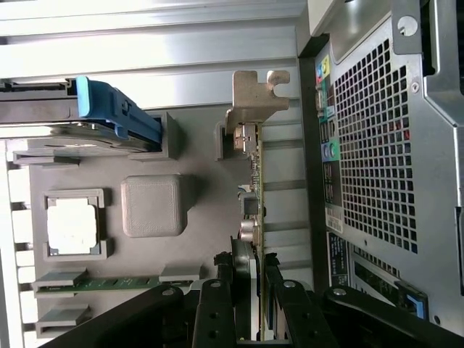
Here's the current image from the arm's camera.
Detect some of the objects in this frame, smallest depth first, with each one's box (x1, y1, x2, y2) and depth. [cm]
hard drive: [0, 76, 162, 157], 11.2 cm
gray rounded square box: [121, 175, 191, 238], 13.2 cm
metal computer case: [315, 1, 464, 335], 14.7 cm

